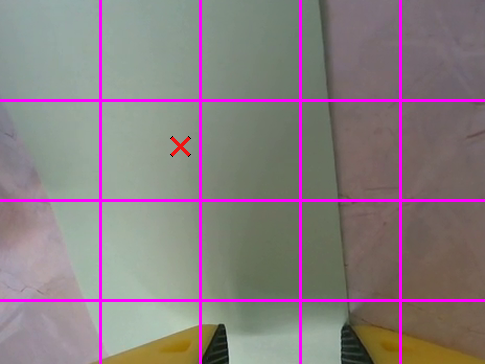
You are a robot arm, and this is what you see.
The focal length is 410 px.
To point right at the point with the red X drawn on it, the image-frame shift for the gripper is up.
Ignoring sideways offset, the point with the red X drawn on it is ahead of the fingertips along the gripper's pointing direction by 17 millimetres.
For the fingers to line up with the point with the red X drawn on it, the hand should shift 23 millimetres to the left.
